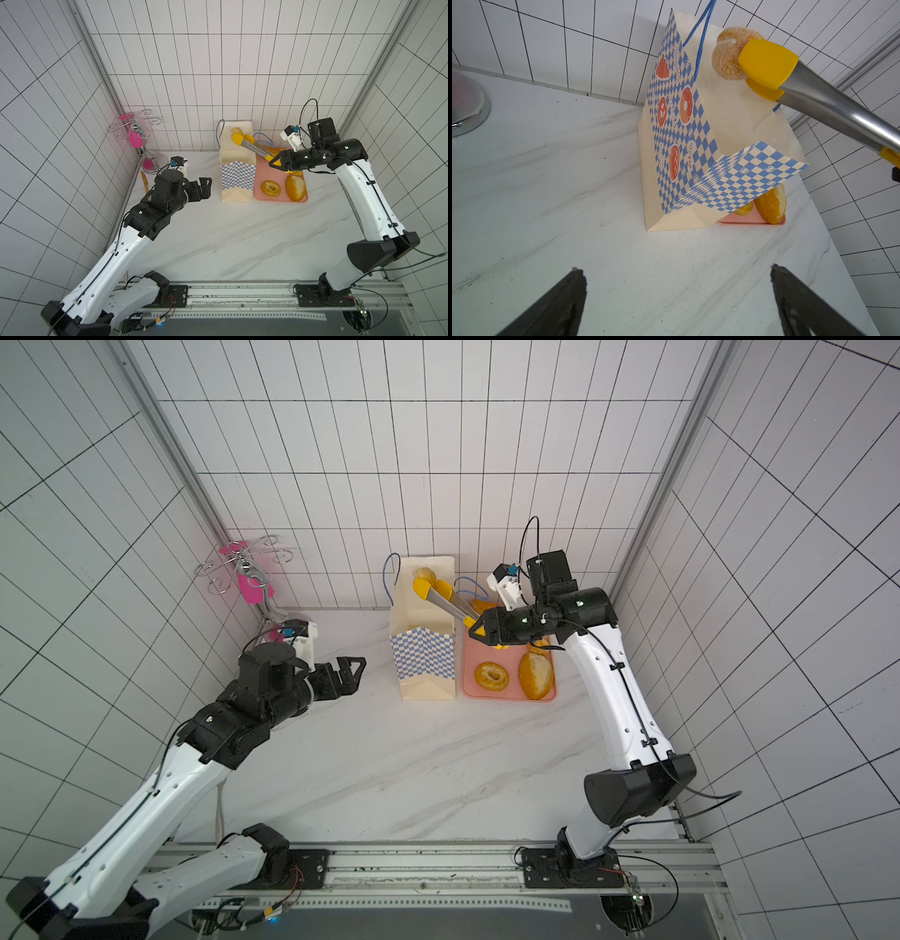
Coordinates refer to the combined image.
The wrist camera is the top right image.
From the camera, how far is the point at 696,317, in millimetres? 362 mm.
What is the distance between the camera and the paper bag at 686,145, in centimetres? 24 cm.
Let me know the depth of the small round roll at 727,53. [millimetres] 223 mm.
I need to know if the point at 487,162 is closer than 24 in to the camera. Yes.
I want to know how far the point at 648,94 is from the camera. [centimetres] 43 cm.
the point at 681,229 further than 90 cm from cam No.
